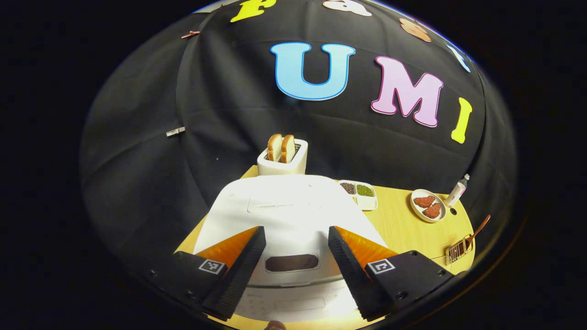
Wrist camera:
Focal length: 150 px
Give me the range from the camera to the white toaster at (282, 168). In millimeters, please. Approx. 420 mm.
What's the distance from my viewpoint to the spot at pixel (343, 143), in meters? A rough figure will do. Approx. 0.58 m.
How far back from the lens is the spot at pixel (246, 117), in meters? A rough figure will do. Approx. 0.59 m.
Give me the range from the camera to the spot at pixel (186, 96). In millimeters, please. Approx. 497 mm.
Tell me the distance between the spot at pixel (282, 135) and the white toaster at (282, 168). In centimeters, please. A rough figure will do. Approx. 26 cm.
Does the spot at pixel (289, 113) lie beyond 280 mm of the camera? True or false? True.
